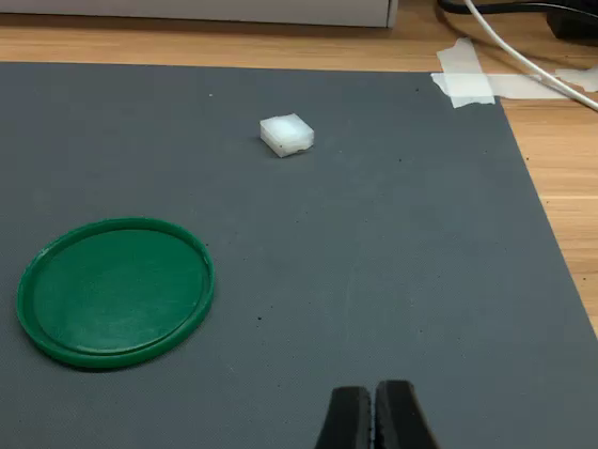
To make the white terminal bump the green lid by a sideways shove, should the shove go rightward or leftward, as the camera sees it?
=> Leftward.
Pushing the green lid rightward: does that bring it nearer the image centre?
=> Yes.
Sorting by position in the frame with the highest in the image listed first, which of the white terminal or the green lid comes first?
=> The white terminal.
